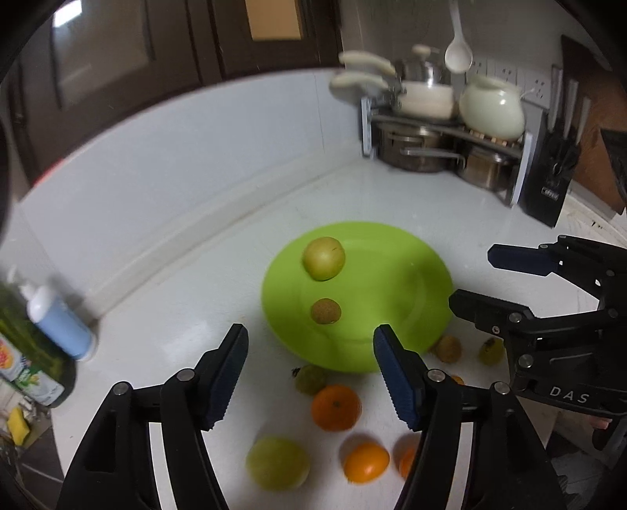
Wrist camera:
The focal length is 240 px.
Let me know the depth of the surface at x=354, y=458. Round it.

13 cm

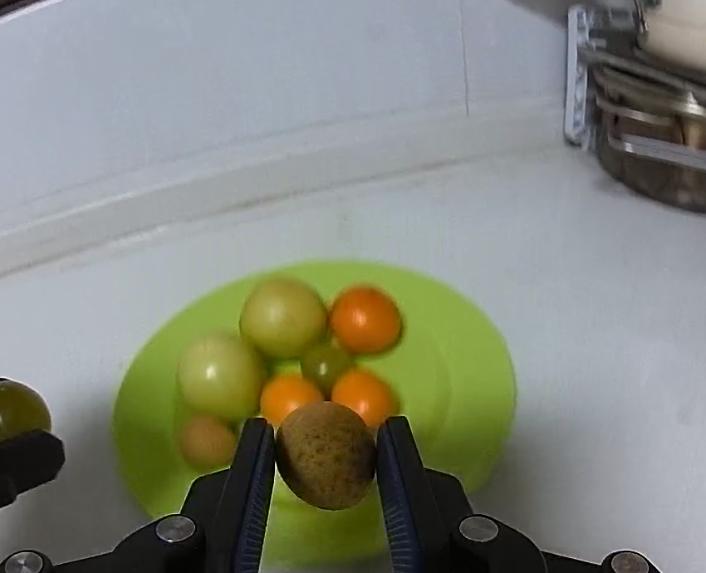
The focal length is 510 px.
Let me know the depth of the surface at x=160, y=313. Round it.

36 cm

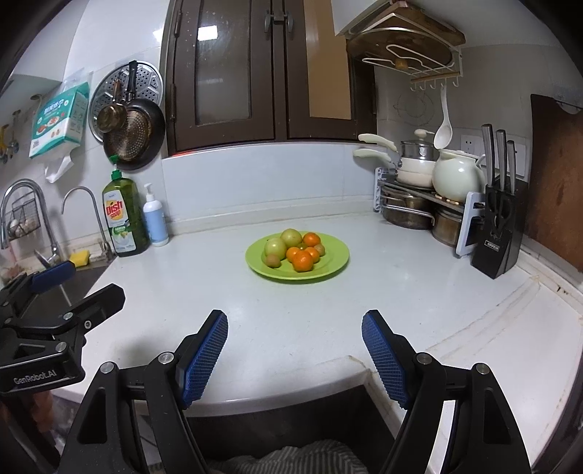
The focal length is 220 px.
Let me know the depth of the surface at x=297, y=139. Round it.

69 cm

